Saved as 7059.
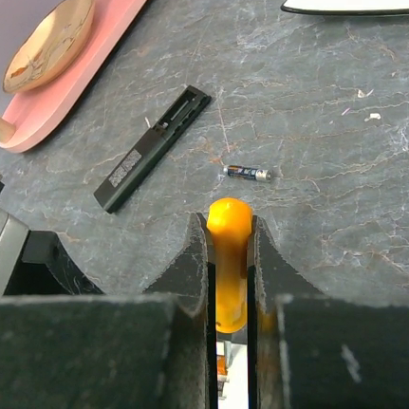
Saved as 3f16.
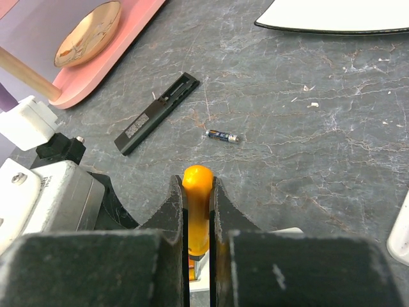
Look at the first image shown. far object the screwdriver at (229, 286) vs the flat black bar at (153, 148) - The flat black bar.
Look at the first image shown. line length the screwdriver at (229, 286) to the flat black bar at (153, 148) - 0.248 m.
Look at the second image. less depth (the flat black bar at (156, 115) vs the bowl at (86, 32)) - The flat black bar.
